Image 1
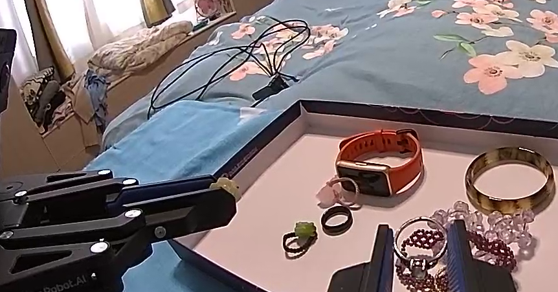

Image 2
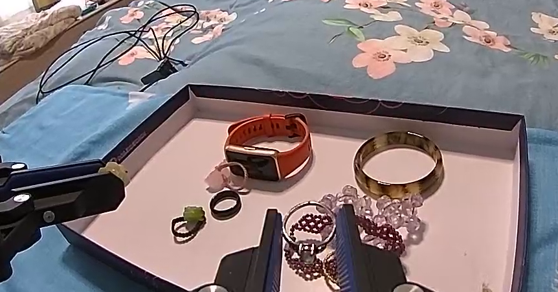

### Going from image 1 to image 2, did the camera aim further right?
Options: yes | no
yes

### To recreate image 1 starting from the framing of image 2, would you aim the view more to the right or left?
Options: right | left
left

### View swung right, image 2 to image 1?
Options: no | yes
no

